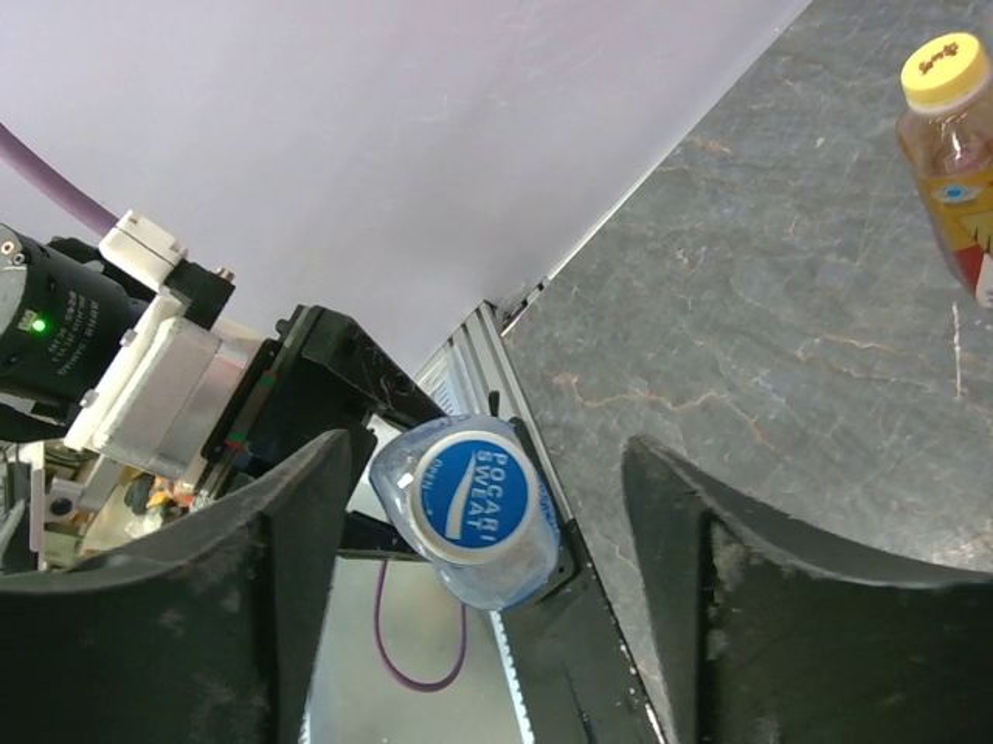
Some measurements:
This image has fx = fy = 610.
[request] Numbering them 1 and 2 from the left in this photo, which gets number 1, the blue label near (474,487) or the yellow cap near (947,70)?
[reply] the blue label
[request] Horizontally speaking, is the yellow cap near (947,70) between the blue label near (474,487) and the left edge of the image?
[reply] no
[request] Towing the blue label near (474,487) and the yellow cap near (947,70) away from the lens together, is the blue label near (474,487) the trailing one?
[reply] yes
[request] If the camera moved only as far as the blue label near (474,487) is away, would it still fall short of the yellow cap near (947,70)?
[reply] yes
